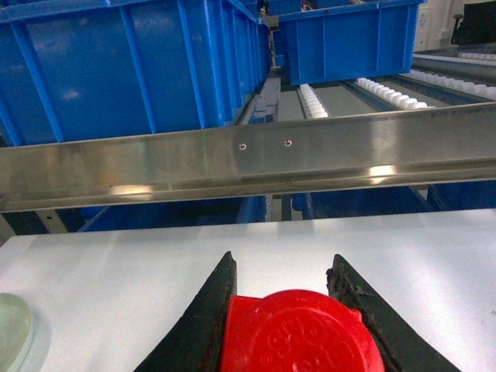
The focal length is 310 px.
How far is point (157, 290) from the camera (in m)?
0.418
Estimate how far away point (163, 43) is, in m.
0.337
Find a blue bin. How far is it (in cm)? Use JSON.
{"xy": [362, 40], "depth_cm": 76.4}
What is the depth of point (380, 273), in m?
0.396
